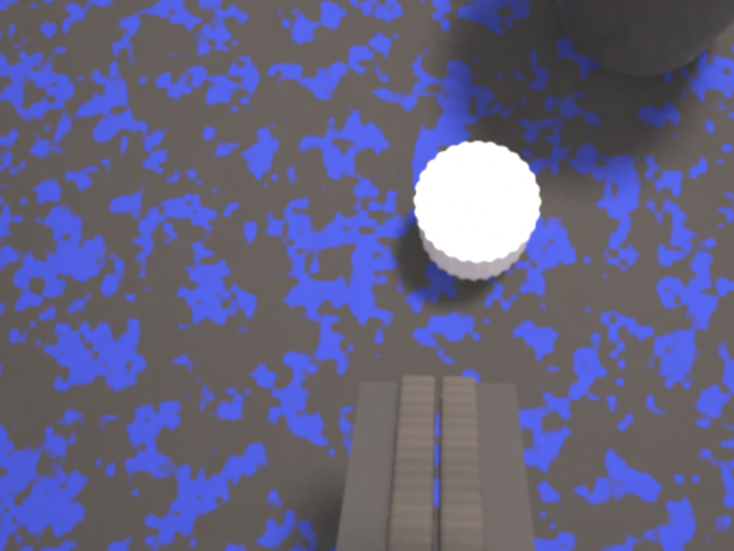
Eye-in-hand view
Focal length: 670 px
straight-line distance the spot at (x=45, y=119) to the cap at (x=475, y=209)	15.6 cm.
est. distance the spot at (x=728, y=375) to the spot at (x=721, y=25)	10.4 cm.
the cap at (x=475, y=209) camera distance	18.4 cm.
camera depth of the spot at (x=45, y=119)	24.0 cm.
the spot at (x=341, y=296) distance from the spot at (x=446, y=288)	3.4 cm.
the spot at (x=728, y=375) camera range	19.4 cm.
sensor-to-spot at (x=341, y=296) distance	21.5 cm.
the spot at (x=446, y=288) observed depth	21.1 cm.
